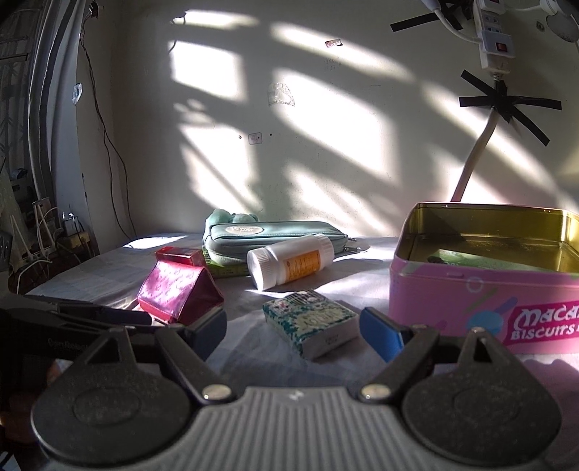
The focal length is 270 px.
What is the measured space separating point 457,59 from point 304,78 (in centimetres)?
30.1

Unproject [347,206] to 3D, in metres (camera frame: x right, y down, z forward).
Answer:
(0.101, -0.085, 0.518)

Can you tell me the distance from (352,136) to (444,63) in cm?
23.5

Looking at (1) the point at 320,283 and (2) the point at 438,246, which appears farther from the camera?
(2) the point at 438,246

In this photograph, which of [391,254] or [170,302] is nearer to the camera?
[170,302]

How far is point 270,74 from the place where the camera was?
47.4 centimetres

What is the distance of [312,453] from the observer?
0.04 meters

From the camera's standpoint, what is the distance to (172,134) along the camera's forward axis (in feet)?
2.04

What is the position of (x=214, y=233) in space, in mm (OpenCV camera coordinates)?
(-119, -23, 378)

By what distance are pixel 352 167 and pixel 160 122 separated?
54.3 centimetres

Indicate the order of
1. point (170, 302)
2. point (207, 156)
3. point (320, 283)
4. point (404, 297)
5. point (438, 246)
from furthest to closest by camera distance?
point (207, 156) > point (438, 246) > point (320, 283) > point (170, 302) > point (404, 297)

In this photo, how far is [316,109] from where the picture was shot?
0.47m

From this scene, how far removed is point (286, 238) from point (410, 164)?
0.868 ft

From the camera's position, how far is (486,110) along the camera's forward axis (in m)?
0.34

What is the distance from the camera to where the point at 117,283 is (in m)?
0.40

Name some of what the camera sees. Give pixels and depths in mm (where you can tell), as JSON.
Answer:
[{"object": "open pink biscuit tin", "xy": [481, 289], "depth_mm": 155}, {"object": "green plush toy", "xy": [231, 217]}, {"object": "teal pouch", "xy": [267, 235], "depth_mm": 391}, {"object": "white bottle", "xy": [289, 261], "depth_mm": 320}, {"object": "small green patterned box", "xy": [311, 322], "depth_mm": 207}, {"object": "red box", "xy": [179, 256], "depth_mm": 326}]

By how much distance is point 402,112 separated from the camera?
41.1cm

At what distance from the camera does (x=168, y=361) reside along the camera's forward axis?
6.7 centimetres
